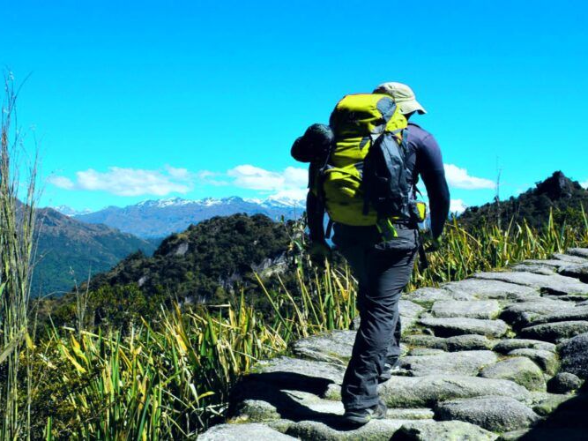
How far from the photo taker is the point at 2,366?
2766 mm

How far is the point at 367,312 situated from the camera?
3.02 m

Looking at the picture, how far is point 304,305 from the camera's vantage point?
17.1ft

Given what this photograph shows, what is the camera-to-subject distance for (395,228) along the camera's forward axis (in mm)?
2925

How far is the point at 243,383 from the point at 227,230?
51680 mm

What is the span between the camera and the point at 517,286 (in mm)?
5690

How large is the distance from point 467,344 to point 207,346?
172 centimetres

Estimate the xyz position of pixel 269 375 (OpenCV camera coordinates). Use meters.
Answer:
(-0.15, 0.91, 3.64)

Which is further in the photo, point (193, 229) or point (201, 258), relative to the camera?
point (193, 229)

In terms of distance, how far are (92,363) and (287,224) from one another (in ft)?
8.18

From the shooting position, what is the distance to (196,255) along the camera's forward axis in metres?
51.4

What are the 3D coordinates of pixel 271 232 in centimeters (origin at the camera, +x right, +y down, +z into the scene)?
(-178, 93, 4804)

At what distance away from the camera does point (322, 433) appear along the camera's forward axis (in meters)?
2.82

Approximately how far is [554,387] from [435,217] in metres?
1.08

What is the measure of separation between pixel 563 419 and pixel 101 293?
12.5 metres

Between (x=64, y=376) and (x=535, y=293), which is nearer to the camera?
(x=64, y=376)

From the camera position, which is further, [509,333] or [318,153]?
[509,333]

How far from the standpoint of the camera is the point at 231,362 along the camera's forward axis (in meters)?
4.03

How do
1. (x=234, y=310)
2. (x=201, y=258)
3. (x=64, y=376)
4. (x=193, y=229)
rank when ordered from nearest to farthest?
(x=64, y=376) < (x=234, y=310) < (x=201, y=258) < (x=193, y=229)

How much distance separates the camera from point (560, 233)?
27.8 feet

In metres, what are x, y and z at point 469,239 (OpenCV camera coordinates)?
(2.31, 0.25, 8.12)

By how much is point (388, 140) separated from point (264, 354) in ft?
7.58

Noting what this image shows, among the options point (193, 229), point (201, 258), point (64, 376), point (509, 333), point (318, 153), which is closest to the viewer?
point (318, 153)
